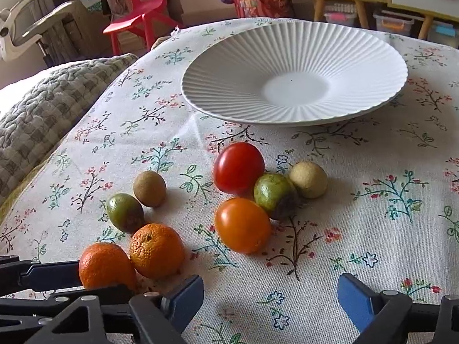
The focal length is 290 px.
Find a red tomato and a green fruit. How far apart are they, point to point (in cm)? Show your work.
Red tomato: pixel (238, 167), depth ≈ 18.7 cm
Green fruit: pixel (275, 196), depth ≈ 17.3 cm
Offset across the image ≈ 3.1 cm
Depth offset = 18.7 - 17.3 = 1.4 cm
Distance = sqrt(offset across the image^2 + depth offset^2) = sqrt(3.1^2 + 1.4^2) = 3.4 cm
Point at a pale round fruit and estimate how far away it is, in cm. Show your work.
Location: (308, 179)
Edges: (298, 162), (321, 196)
Size in pixels = sqrt((321 - 298)^2 + (196 - 162)^2) = 41 px
Actual size ≈ 2.7 cm
Depth = focal length * actual size / size in pixels = 290 * 2.7 / 41 = 19.1 cm
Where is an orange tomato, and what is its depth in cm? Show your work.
Location: (243, 225)
Edges: (218, 206), (266, 244)
Size in pixels = sqrt((266 - 218)^2 + (244 - 206)^2) = 61 px
Actual size ≈ 3.8 cm
Depth = focal length * actual size / size in pixels = 290 * 3.8 / 61 = 18.1 cm
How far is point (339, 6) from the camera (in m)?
0.920
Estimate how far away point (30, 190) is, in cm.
24.9
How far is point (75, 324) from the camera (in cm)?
6.4
